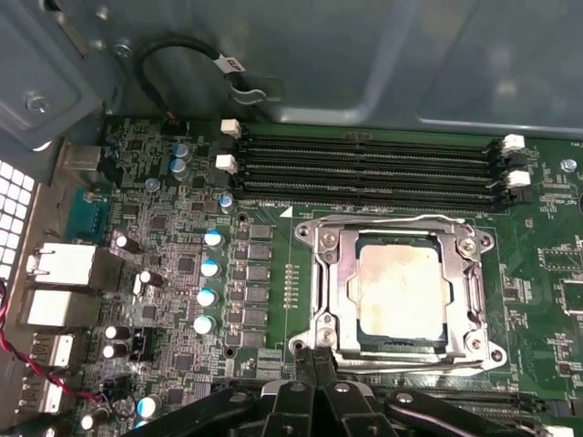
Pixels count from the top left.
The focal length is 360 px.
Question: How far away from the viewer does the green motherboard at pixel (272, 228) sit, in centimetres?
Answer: 18.6 centimetres

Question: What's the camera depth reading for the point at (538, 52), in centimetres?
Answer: 14.7 centimetres

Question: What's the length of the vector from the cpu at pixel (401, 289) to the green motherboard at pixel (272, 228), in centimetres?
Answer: 7.0 centimetres

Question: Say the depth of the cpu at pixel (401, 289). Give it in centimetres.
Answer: 17.0 centimetres

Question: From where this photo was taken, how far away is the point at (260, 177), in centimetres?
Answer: 19.0 centimetres

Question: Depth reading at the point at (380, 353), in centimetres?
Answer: 16.3 centimetres

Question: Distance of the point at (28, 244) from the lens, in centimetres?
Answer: 14.8 centimetres

